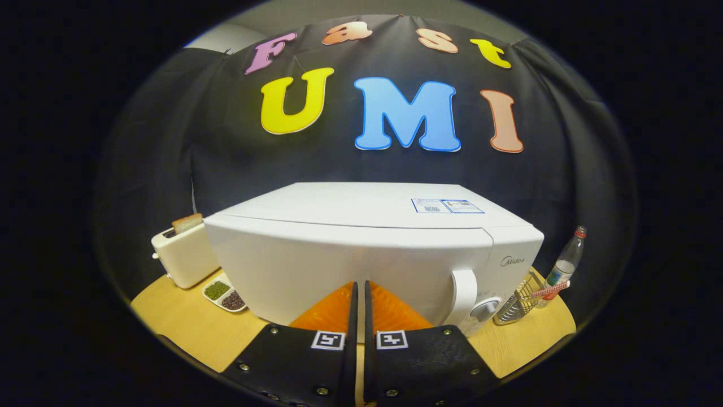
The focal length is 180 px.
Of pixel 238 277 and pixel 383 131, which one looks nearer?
pixel 238 277

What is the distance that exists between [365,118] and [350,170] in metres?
0.20

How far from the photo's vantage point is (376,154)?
0.55 meters

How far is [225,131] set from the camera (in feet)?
1.78

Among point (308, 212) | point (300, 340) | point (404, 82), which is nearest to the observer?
point (300, 340)

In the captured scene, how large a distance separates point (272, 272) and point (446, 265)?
162 millimetres

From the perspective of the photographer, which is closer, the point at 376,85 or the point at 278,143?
the point at 376,85

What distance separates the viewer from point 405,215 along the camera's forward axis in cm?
17.5

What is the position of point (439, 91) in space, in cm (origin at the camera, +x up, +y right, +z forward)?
(45.3, 24.1, 45.2)

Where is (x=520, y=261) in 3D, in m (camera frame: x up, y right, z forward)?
(-0.054, 0.144, 0.122)

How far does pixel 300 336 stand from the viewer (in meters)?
0.06

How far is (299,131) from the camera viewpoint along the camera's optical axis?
551mm

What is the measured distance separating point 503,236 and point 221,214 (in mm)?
298

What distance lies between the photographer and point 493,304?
0.14 metres

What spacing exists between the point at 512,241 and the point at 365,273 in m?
0.13

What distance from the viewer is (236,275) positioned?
0.18 meters

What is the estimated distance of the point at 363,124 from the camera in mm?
524

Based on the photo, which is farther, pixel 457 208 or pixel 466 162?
pixel 466 162

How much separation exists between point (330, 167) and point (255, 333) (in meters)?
0.56

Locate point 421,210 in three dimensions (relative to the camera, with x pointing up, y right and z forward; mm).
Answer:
(1, 57, 188)

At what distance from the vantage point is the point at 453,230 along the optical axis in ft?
0.46

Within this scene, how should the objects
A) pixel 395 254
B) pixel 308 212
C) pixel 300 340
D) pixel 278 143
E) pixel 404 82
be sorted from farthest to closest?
pixel 278 143 > pixel 404 82 > pixel 308 212 > pixel 395 254 > pixel 300 340

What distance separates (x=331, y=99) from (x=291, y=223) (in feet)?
1.87
